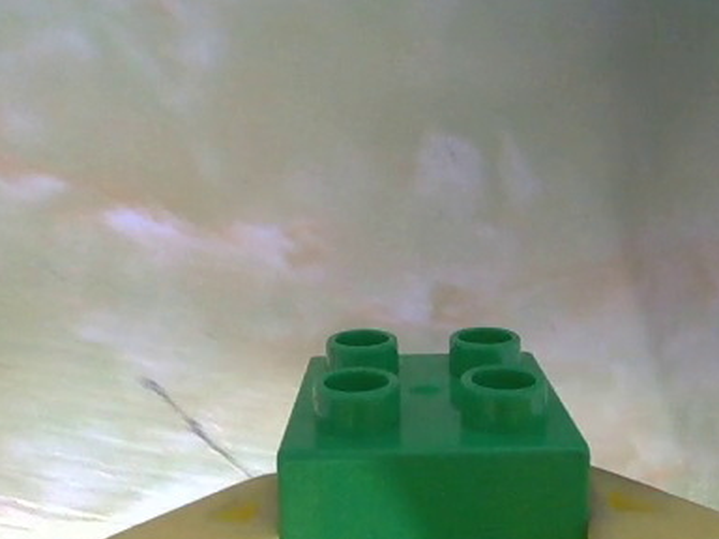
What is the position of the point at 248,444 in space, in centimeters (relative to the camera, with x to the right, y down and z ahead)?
(-2.1, 3.4, 14.6)

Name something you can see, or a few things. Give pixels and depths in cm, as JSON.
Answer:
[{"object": "green brick", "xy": [433, 495], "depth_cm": 7.2}]

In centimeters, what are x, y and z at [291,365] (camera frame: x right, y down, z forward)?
(-1.3, 1.8, 14.4)

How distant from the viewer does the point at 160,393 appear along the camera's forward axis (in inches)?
5.73

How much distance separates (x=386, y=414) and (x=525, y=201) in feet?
0.24

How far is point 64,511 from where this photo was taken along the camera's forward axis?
0.15 m

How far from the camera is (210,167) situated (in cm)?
13.9

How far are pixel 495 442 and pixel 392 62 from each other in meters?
0.08

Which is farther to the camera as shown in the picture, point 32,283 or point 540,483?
point 32,283

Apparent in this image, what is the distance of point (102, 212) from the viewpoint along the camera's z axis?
0.14 meters

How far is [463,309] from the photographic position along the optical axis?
141 millimetres

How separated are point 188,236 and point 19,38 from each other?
0.05 metres

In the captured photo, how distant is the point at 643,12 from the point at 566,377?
2.84 inches

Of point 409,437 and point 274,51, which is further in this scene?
point 274,51

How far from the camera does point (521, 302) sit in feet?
0.46

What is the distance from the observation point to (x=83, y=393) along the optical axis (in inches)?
5.75

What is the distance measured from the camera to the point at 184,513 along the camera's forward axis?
0.08 meters
